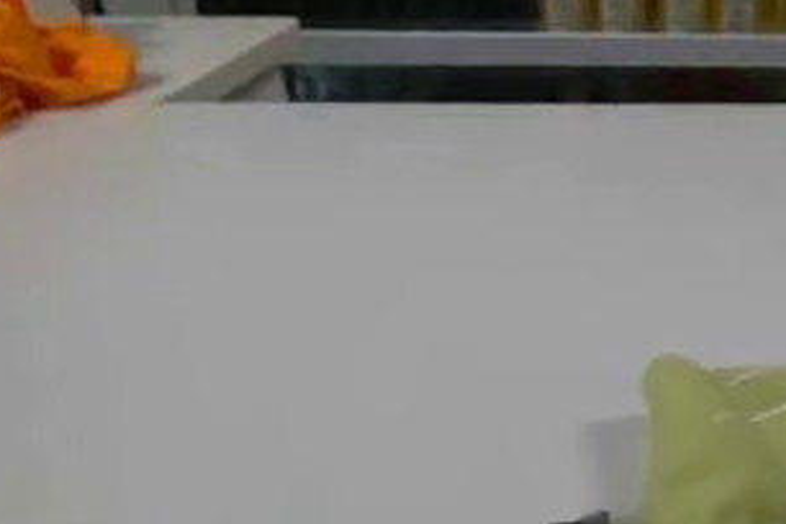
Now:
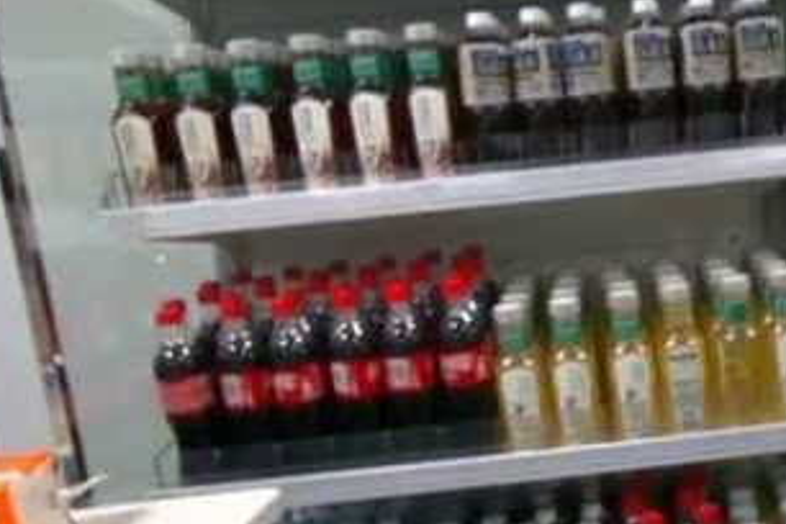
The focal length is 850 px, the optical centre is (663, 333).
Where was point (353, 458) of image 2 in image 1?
[377, 18]
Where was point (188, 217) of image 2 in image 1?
out of view
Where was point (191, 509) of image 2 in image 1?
[203, 26]
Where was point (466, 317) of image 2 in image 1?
out of view
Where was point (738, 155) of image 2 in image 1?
out of view
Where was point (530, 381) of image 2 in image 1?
out of view
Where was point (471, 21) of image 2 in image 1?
out of view
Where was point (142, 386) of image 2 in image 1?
out of view
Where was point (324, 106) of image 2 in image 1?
out of view
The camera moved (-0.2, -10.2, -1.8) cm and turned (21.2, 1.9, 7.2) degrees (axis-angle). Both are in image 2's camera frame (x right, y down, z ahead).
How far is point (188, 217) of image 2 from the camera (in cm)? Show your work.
In image 1: out of view, so can't triangulate
Depth ≈ 102.9 cm
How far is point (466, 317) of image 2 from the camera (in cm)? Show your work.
In image 1: out of view, so can't triangulate
Depth ≈ 107.4 cm
